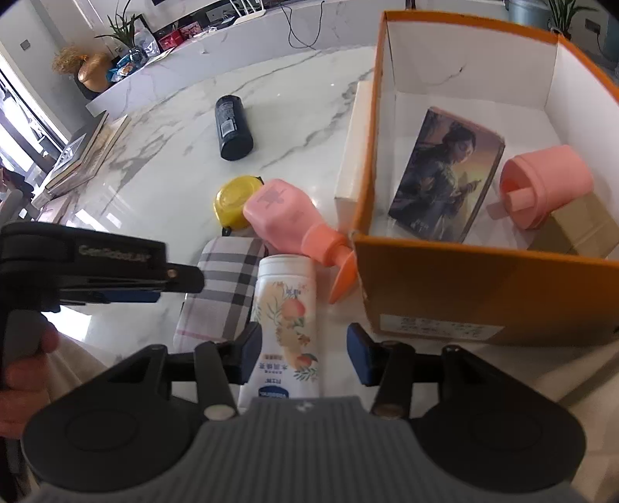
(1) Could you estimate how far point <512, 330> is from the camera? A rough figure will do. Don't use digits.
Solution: thirteen centimetres
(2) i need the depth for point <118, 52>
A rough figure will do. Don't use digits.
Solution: one hundred forty-five centimetres
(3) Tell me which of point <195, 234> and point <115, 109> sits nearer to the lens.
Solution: point <195, 234>
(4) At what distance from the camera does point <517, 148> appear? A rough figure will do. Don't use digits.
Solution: twenty-two centimetres
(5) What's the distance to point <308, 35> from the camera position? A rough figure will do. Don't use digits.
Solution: one hundred twenty-five centimetres
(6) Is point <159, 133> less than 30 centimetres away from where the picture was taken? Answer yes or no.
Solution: no
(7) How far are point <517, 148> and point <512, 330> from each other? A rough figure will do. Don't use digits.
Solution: twenty-one centimetres
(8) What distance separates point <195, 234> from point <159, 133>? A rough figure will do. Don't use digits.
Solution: twenty-nine centimetres
